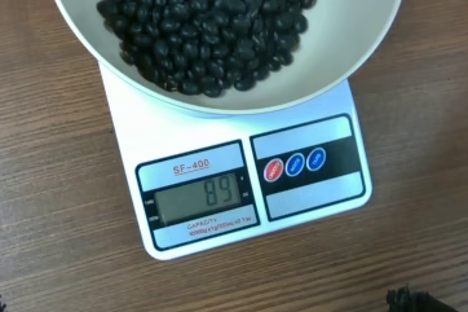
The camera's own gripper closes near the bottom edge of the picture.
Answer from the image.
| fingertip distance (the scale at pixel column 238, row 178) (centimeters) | 17 |
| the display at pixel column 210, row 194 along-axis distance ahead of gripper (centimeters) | 15 |
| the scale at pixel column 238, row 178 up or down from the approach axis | down |
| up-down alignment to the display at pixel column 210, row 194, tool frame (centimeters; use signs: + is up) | -6 |
